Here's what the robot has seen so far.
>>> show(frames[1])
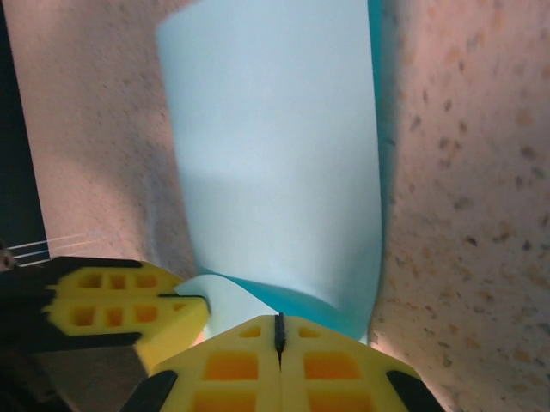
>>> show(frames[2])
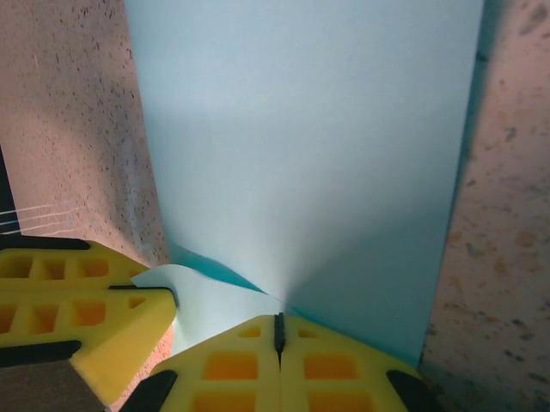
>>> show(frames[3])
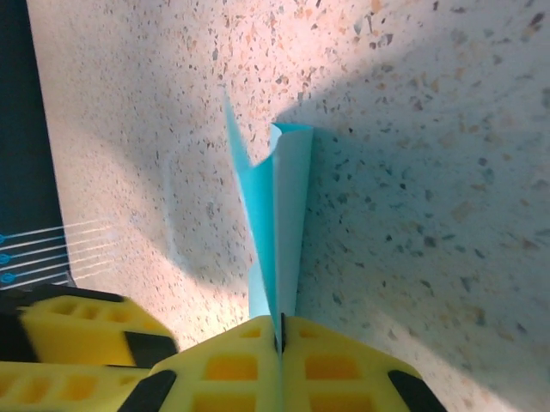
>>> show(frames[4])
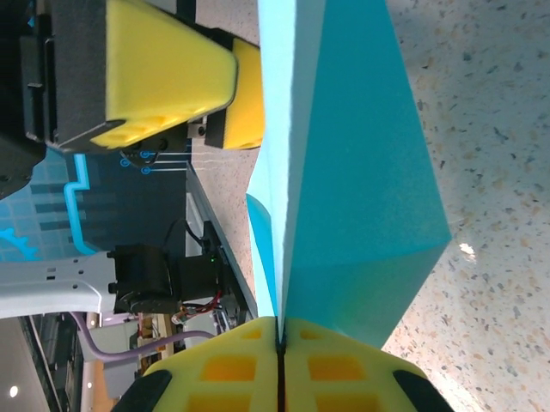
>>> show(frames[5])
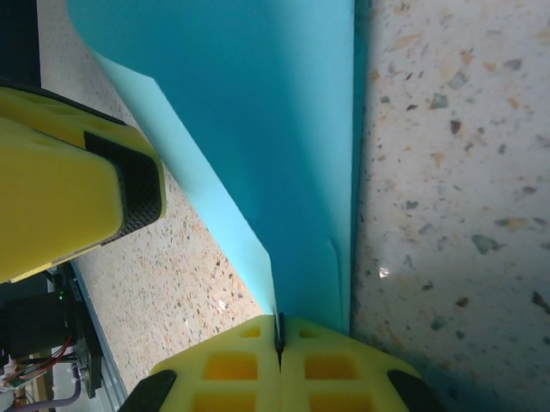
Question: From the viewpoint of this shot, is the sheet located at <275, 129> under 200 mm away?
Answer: Yes

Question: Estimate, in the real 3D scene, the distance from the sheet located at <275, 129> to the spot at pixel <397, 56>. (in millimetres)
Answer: Somewhere around 32 mm.

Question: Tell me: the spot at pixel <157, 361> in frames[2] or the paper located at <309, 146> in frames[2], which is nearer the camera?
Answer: The paper located at <309, 146> in frames[2], it seems.

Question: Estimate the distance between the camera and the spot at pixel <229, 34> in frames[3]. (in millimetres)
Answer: The spot at pixel <229, 34> in frames[3] sits about 132 mm away.

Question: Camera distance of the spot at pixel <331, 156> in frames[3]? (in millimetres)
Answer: 105 mm from the camera.

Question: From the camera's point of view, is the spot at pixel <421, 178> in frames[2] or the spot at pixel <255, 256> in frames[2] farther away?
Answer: Farther: the spot at pixel <255, 256> in frames[2]

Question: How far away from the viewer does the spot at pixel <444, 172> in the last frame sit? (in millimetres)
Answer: I'd estimate 62 mm.

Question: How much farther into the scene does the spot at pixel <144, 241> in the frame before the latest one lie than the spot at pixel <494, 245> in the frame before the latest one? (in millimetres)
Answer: Something like 662 mm.

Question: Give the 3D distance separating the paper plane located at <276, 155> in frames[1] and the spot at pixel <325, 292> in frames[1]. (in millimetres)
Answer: It's about 46 mm.

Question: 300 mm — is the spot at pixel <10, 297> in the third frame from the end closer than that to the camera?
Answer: Yes

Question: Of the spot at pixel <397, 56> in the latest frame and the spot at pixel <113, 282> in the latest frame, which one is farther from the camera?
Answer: Farther: the spot at pixel <113, 282> in the latest frame

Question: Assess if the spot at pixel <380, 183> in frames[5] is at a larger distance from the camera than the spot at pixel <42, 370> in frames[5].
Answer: No

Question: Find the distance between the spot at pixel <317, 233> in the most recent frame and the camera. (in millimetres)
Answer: 82 mm or so.

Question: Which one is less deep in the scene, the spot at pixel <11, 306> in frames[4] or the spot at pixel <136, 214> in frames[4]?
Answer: The nearer one is the spot at pixel <11, 306> in frames[4].

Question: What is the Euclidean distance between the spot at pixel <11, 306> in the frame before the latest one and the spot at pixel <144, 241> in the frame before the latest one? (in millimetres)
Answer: Just about 427 mm.

